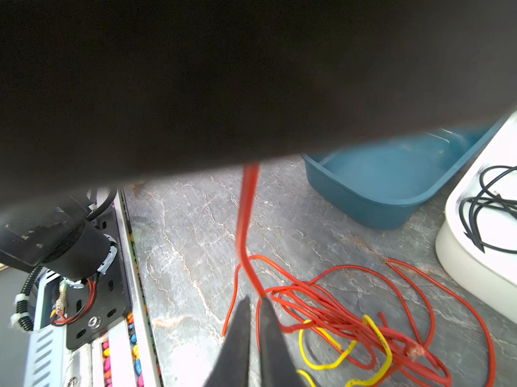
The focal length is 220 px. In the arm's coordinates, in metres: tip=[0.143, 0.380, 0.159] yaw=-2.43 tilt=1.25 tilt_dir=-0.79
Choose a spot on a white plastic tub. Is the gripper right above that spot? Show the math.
White plastic tub: at (503, 277)
Spot straight below the gripper: (251, 309)
Error right in the picture ~ 0.167 m
Error up in the picture ~ 0.033 m
Picture right, in the arm's axes = (cos(yaw), sin(yaw)) = (cos(-2.43), sin(-2.43)) = (-0.757, -0.653)
Picture up, in the arm's axes = (-sin(yaw), cos(yaw)) = (0.653, -0.757)
Move = error right * picture right + error up * picture up = 0.167 * (-0.757, -0.653) + 0.033 * (0.653, -0.757) = (-0.105, -0.134) m
New position = tip + move = (0.143, 0.380) + (-0.105, -0.134) = (0.038, 0.246) m
Distance to move = sqrt((-0.105)**2 + (-0.134)**2) = 0.170 m
Lined up (within 0.02 m)? 0.170 >= 0.02, so no
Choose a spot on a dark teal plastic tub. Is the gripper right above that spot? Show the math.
Dark teal plastic tub: at (378, 179)
Spot straight below the gripper: (251, 309)
Error right in the picture ~ 0.151 m
Error up in the picture ~ 0.188 m
Picture right, in the arm's axes = (cos(yaw), sin(yaw)) = (cos(-2.43), sin(-2.43)) = (-0.757, -0.653)
Picture up, in the arm's axes = (-sin(yaw), cos(yaw)) = (0.653, -0.757)
Move = error right * picture right + error up * picture up = 0.151 * (-0.757, -0.653) + 0.188 * (0.653, -0.757) = (0.008, -0.241) m
New position = tip + move = (0.143, 0.380) + (0.008, -0.241) = (0.151, 0.139) m
Distance to move = sqrt(0.008**2 + (-0.241)**2) = 0.241 m
Lined up (within 0.02 m)? 0.241 >= 0.02, so no
